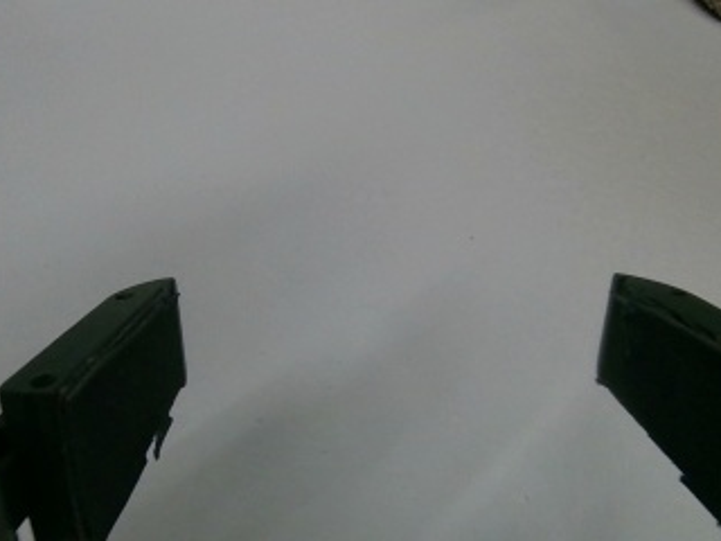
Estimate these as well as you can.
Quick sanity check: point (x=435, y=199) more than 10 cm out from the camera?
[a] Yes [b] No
[a] Yes
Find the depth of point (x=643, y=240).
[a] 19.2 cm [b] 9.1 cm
[a] 19.2 cm
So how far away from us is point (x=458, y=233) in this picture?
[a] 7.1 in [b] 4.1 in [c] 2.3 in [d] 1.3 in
[a] 7.1 in
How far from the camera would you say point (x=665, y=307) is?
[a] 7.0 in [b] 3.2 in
[b] 3.2 in
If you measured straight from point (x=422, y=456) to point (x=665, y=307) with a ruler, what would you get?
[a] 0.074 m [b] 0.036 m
[a] 0.074 m
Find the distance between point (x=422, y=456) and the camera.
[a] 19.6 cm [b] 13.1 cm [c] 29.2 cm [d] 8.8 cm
[b] 13.1 cm
